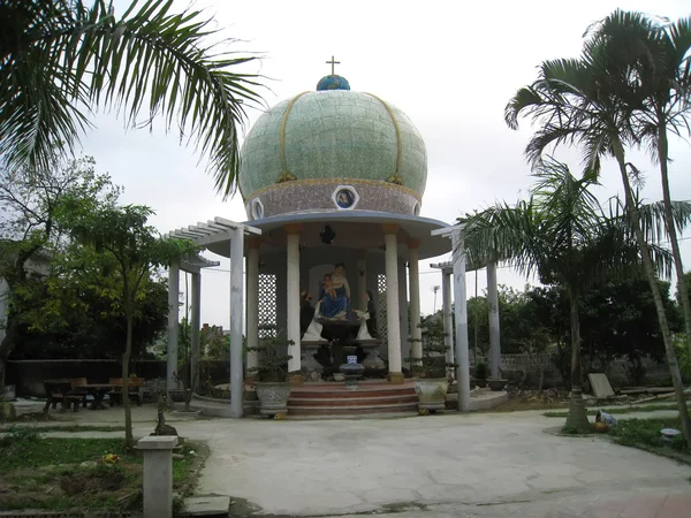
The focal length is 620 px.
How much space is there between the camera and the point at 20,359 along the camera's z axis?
765 inches

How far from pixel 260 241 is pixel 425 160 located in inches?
213

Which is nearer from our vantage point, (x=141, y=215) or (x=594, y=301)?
(x=141, y=215)

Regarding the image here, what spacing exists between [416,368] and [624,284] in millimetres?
7559

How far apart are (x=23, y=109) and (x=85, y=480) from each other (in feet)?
12.1

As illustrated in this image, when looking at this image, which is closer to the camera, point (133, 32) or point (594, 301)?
point (133, 32)

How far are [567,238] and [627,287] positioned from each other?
899 centimetres

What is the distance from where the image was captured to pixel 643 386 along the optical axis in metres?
18.0

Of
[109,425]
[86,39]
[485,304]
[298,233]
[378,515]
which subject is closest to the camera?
[86,39]

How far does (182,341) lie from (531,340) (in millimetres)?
10005

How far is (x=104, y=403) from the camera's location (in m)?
15.8

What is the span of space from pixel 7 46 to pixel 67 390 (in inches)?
452

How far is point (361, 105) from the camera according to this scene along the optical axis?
55.4 feet

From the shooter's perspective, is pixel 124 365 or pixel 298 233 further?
pixel 298 233

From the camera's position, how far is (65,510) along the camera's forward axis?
17.1 ft

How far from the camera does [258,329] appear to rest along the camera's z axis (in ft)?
57.8

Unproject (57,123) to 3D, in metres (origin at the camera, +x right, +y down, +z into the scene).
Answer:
(-2.21, -1.04, 4.73)

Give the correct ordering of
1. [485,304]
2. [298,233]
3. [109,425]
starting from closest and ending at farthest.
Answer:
1. [109,425]
2. [298,233]
3. [485,304]

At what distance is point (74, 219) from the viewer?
28.2 ft

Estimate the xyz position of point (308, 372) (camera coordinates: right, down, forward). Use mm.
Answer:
(-966, 2929, 15898)

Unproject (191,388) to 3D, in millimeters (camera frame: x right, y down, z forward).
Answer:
(-3562, 3001, 14266)

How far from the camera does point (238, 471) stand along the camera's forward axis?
7090 mm

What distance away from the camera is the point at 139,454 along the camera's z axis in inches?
311
